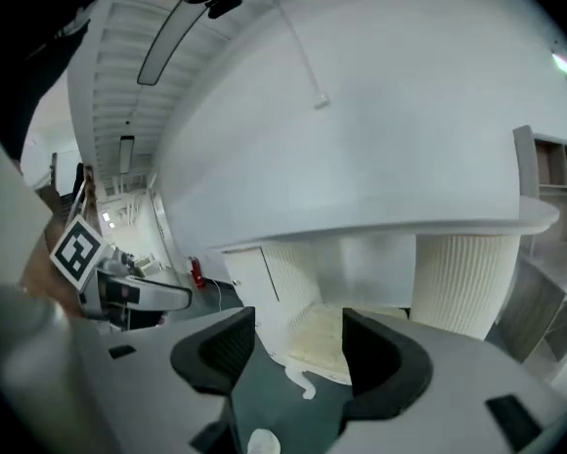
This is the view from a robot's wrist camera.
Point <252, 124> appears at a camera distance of 0.919 metres.
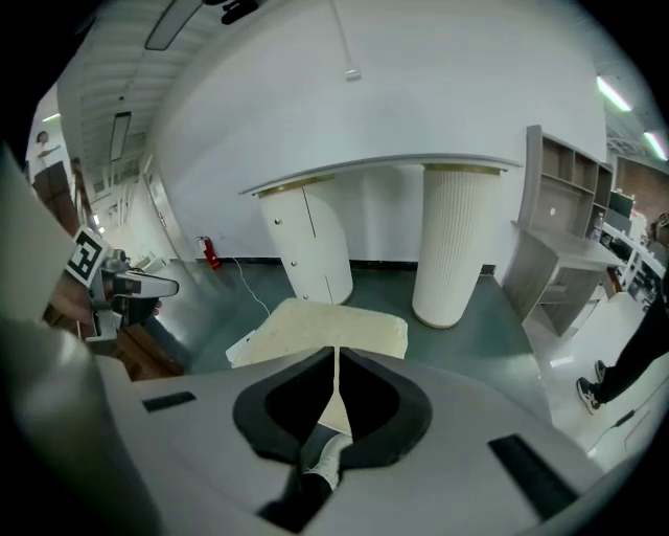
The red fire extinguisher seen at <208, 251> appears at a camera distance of 1.732 metres.
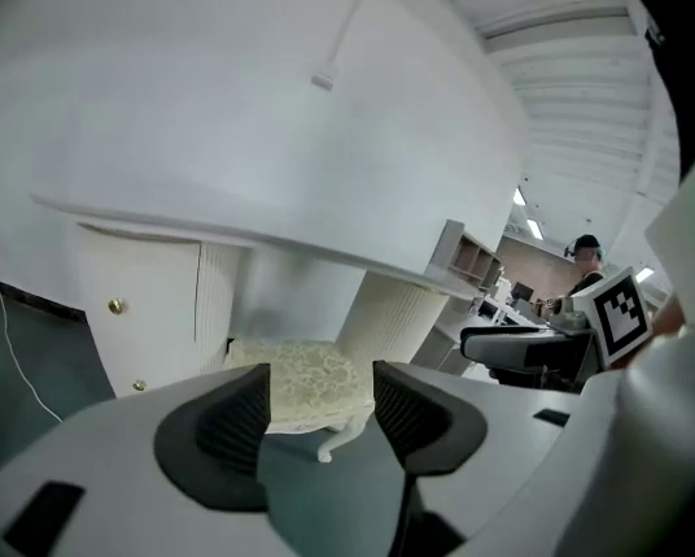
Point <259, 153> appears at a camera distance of 0.598 metres.
